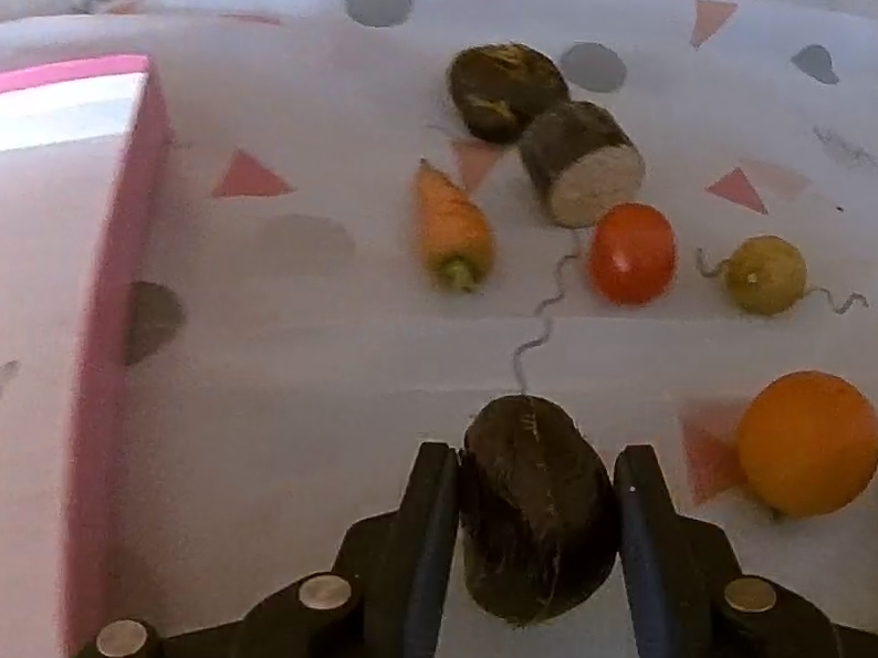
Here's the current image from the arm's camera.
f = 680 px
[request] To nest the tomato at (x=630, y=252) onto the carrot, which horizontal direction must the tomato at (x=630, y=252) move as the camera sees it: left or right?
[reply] left
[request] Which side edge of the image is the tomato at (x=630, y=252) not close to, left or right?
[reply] left
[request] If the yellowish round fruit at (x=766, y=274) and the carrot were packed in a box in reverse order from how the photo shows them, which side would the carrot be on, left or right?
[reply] right
